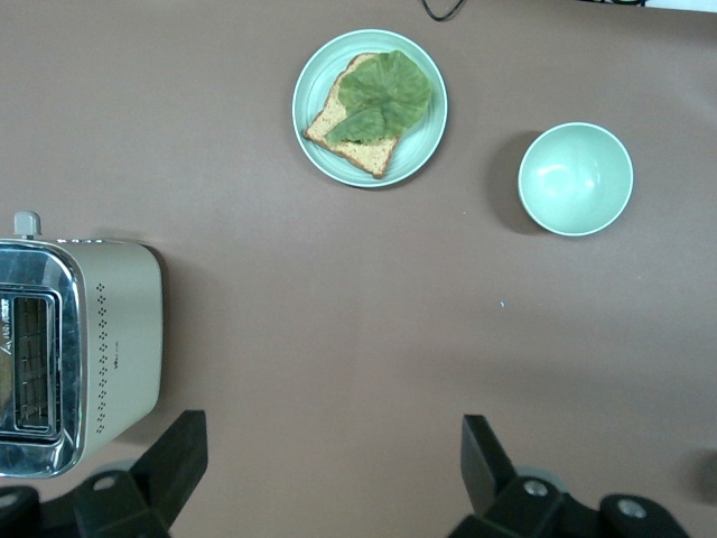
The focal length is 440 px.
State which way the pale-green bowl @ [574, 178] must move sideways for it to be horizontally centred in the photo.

left

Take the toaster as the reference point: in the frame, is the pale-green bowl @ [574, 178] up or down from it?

up

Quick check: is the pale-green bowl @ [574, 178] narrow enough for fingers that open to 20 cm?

yes

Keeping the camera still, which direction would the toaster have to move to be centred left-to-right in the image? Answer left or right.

right

